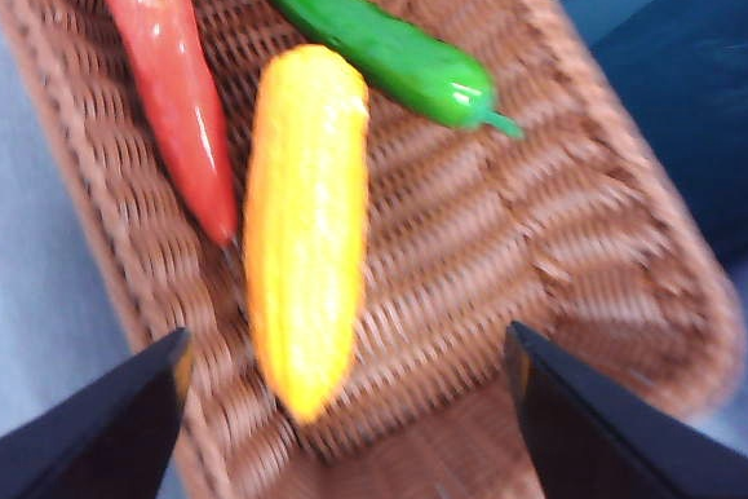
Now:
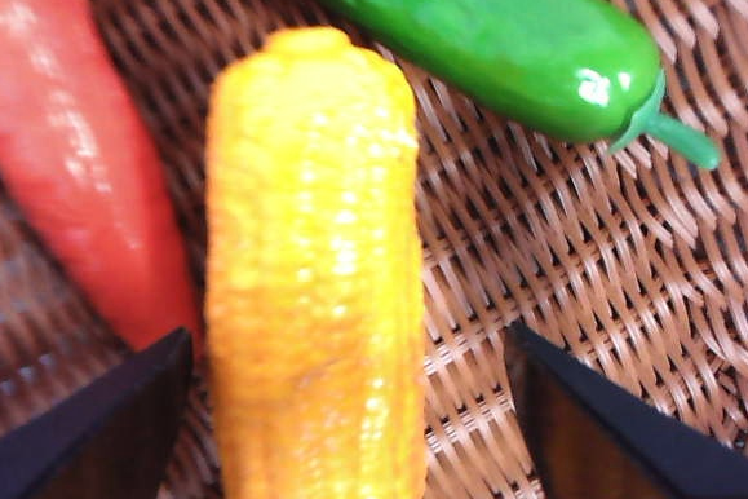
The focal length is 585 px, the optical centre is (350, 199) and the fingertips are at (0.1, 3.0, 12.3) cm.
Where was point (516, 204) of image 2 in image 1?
[424, 172]
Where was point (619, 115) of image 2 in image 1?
[473, 110]
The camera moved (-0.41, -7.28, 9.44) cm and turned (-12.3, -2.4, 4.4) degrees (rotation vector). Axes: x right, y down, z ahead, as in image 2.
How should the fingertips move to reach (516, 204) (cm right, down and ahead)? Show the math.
Same point in image 1: (424, 172)
Lens distortion: small
Without the rotation = (424, 172) rotated by (12.3, 2.4, -4.4) degrees = (445, 35)
Shift in y = 35 - 204 = -169 px
Pixels from centre = 35 - 199 = -164 px
Depth = (focal length × move down - pixels from centre × move ahead) / shift = (585 × (-7.28) - (-164) × 9.44) / (-169) = (-4258.8 - (-1548.16)) / (-169) = -2710.64 / (-169) = 16.0 cm
Right of the camera = (x - centre x) × depth / focal length = (516 - 350) × 16.0 / 585 = 4.5 cm
Down from the camera = (y - centre y) × depth / focal length = (204 - 199) × 16.0 / 585 = 0.1 cm
From the fingertips = (right, down, depth) - fingertips = (4.5, 0.1, 16.0) - (0.1, 3.0, 12.3) = (4.4, -2.9, 3.7) cm
Between the fingers? no
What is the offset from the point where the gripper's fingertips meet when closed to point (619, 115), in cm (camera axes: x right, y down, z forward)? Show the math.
Same point in image 1: (473, 110)
Lens distortion: small
Without the rotation = (473, 110) rotated by (12.3, 2.4, -4.4) degrees = (494, -38)
Shift in y = -38 - 115 = -153 px
Pixels from centre = -38 - 199 = -237 px
Depth = (focal length × move down - pixels from centre × move ahead) / shift = (585 × (-7.28) - (-237) × 9.44) / (-153) = (-4258.8 - (-2237.28)) / (-153) = -2021.52 / (-153) = 13.2 cm
Right of the camera = (x - centre x) × depth / focal length = (619 - 350) × 13.2 / 585 = 6.1 cm
Down from the camera = (y - centre y) × depth / focal length = (115 - 199) × 13.2 / 585 = -1.9 cm
From the fingertips = (right, down, depth) - fingertips = (6.1, -1.9, 13.2) - (0.1, 3.0, 12.3) = (6.0, -4.9, 0.9) cm
Between the fingers? no
